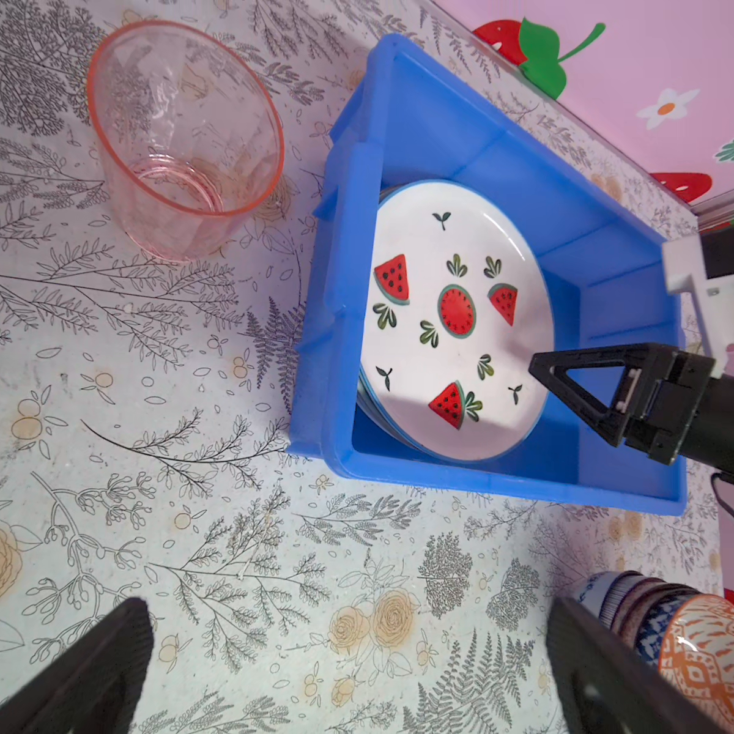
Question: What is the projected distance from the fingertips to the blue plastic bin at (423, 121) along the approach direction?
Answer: 0.274 meters.

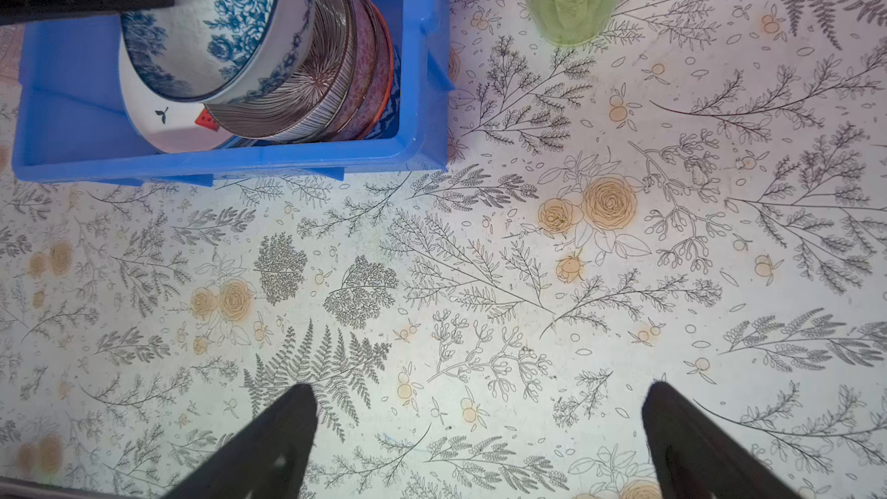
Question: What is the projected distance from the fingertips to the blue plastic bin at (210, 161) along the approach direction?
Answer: 0.160 meters.

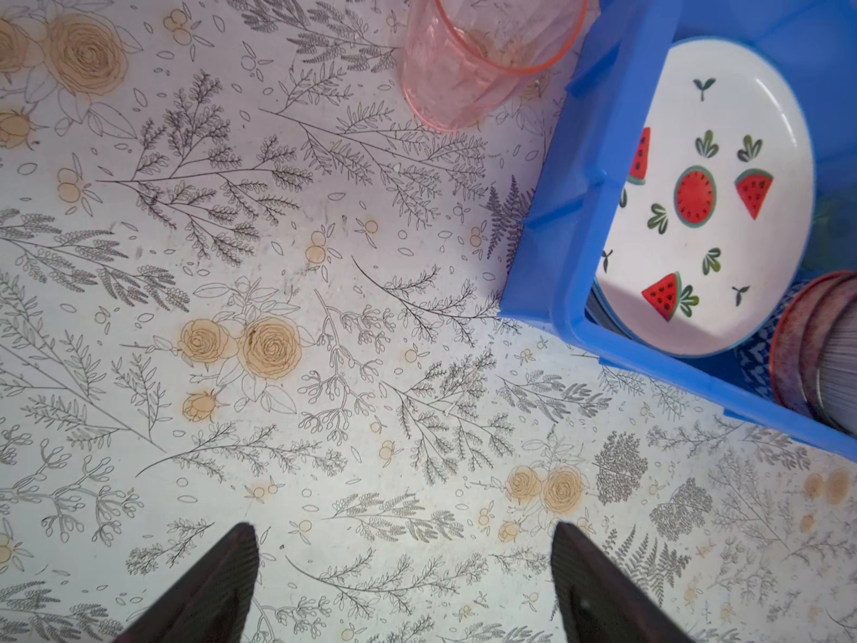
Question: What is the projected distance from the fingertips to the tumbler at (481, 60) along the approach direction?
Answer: 0.140 meters.

